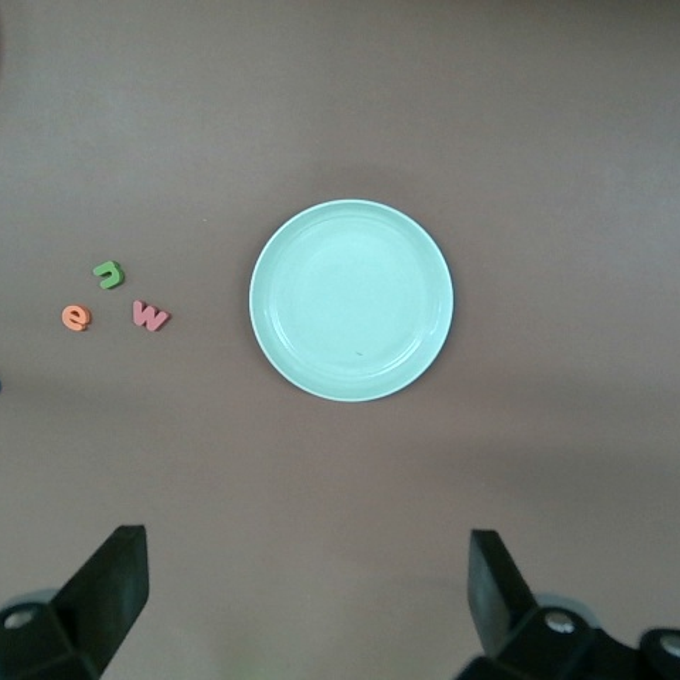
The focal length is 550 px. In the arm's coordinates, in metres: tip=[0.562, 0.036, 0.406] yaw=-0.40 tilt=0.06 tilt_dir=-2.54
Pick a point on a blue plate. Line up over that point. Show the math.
Blue plate: pixel (350, 301)
Going straight down, the gripper lands at: (347, 335)
Error right in the picture ≈ 0.004 m
Error up in the picture ≈ 0.035 m
Picture right, in the arm's axes = (cos(yaw), sin(yaw)) = (cos(-0.40), sin(-0.40)) = (0.921, -0.389)
Picture up, in the arm's axes = (-sin(yaw), cos(yaw)) = (0.389, 0.921)
Move = error right · picture right + error up · picture up = 0.004 · (0.921, -0.389) + 0.035 · (0.389, 0.921) = (0.017, 0.031) m
Target = tip + move = (0.562, 0.036) + (0.017, 0.031) = (0.579, 0.067) m
Distance to move = √(0.017² + 0.031²) = 0.035 m
Already lined up (within 0.02 m)? 0.035 ≥ 0.02, so no
